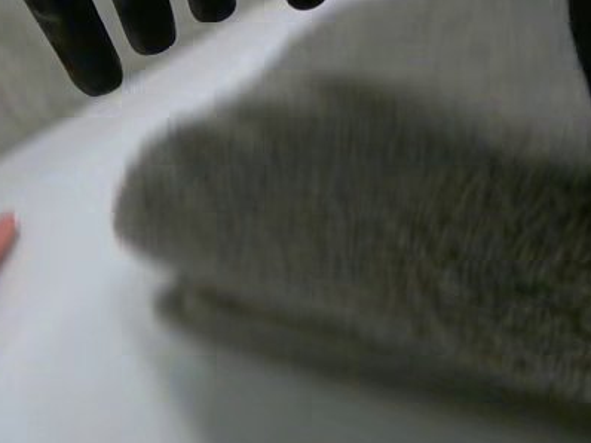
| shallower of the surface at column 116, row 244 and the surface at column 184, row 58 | surface at column 116, row 244 |
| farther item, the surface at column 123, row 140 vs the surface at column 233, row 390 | surface at column 123, row 140 |
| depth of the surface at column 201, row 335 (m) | 0.203 |
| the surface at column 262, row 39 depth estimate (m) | 0.522 |
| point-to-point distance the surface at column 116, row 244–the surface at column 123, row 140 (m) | 0.173 |
